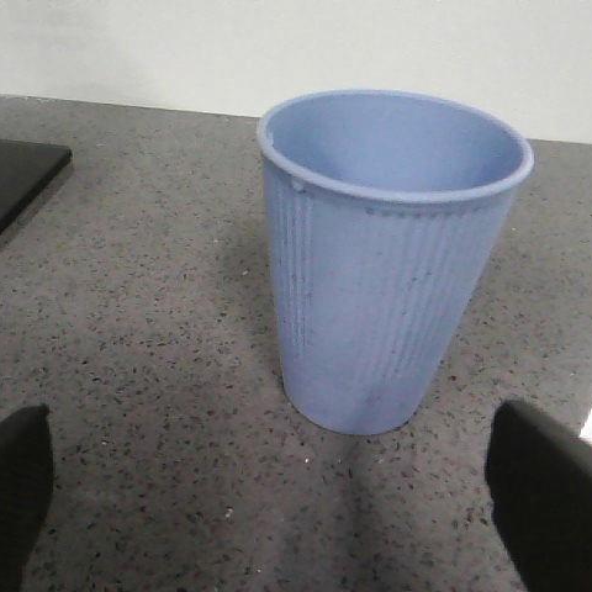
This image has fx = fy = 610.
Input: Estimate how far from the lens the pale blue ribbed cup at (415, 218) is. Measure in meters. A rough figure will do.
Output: 0.15 meters
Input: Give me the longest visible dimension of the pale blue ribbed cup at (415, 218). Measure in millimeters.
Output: 111 millimeters
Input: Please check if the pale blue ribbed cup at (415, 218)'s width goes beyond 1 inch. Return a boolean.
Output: true
